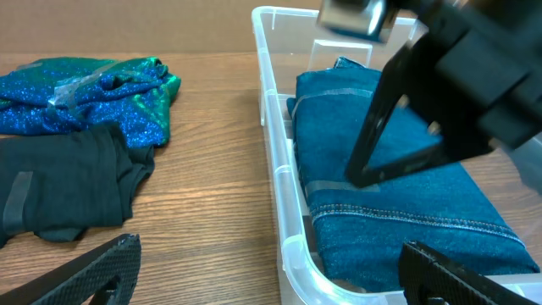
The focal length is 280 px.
From the wrist camera's view, which side of the tape strip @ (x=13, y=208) faces toward the gripper: right or left?
(A) right
(B) left
Answer: (A)
To find the tape strip in a copy of this photo flipped top-to-bottom, should you look on the left or right?
(A) left
(B) right
Answer: (A)
